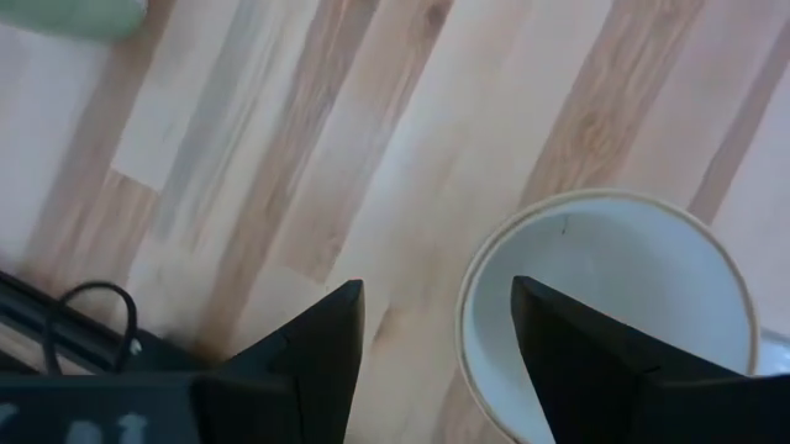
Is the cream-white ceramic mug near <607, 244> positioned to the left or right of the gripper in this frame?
right
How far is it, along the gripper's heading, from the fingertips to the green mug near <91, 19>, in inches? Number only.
6.6
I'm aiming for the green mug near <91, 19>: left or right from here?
left
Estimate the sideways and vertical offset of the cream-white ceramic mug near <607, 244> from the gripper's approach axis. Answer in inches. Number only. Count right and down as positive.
(4.5, 1.4)
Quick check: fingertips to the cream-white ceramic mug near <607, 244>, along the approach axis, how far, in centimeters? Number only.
12.4
